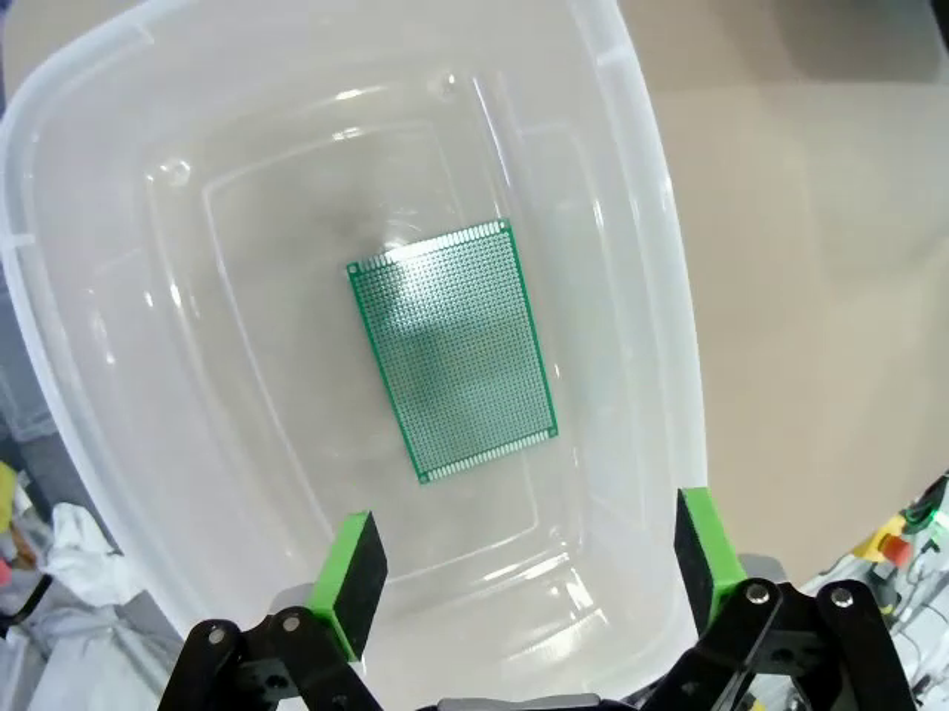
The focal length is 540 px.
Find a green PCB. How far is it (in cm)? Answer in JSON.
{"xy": [442, 302], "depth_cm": 26.0}
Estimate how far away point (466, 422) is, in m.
0.28
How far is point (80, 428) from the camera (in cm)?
14.0
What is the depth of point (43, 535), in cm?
107.6
